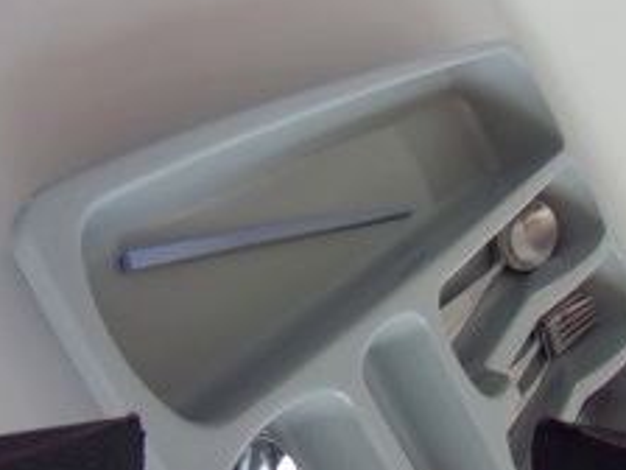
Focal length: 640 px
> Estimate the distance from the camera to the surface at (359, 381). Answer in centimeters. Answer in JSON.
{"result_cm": 20.8}
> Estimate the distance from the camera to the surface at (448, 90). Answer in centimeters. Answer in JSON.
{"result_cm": 41.6}
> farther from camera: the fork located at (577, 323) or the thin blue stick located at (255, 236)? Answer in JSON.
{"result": "fork"}
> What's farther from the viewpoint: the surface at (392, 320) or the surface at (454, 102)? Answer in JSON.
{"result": "surface at (454, 102)"}
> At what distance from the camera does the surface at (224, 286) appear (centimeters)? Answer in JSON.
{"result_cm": 23.7}
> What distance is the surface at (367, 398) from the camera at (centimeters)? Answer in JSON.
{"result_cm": 20.7}
